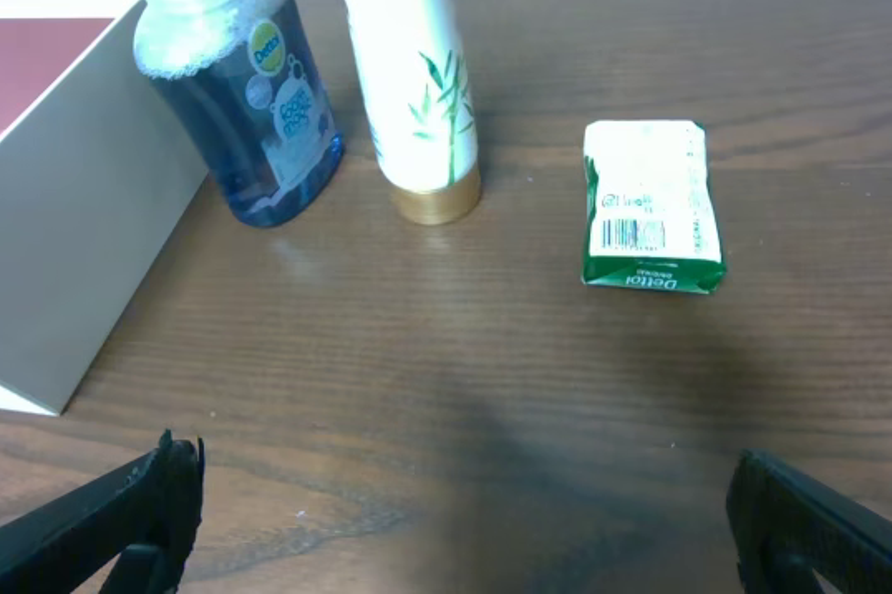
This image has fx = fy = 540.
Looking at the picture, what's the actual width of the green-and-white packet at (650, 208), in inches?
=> approx. 2.1in
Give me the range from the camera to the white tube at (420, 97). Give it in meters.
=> approx. 0.217m
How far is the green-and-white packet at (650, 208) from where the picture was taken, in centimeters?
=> approx. 23.1cm
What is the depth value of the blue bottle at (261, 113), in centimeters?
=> approx. 24.3cm
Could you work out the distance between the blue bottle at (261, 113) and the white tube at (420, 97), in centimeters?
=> approx. 7.8cm
